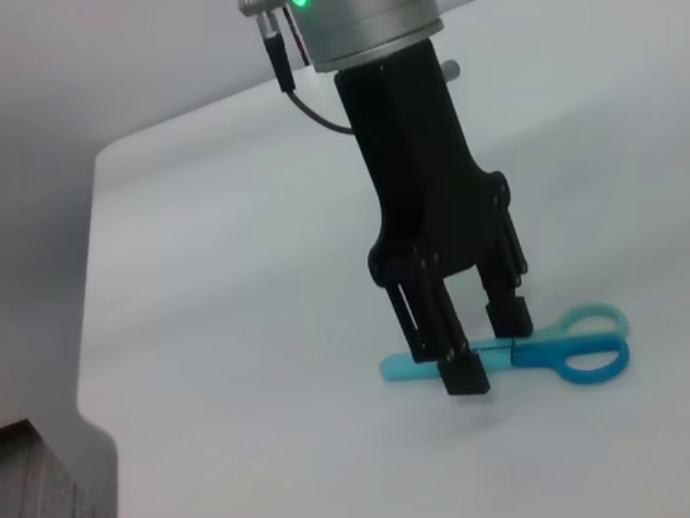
Question: Okay, and how long is the scissors handle located at 550,354, in centimetres? Digits only.
Answer: 4.6

Question: Camera distance of the scissors handle located at 550,354, in centimetres? Digits only.
Answer: 42.7

